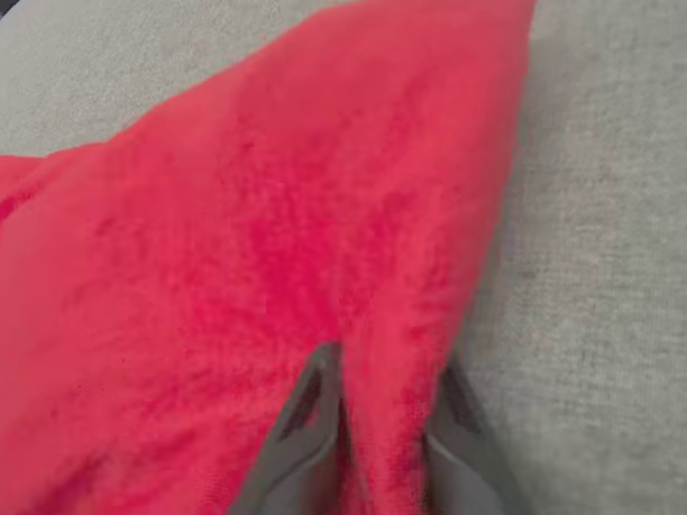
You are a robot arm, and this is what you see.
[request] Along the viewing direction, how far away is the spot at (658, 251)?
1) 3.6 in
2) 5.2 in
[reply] 1
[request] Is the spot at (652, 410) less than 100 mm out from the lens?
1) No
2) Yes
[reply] 2
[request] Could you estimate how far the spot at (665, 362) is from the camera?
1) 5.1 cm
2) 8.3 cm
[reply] 2
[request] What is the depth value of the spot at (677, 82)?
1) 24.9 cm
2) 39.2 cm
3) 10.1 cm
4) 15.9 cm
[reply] 3
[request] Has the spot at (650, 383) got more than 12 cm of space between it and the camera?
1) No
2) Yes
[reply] 1
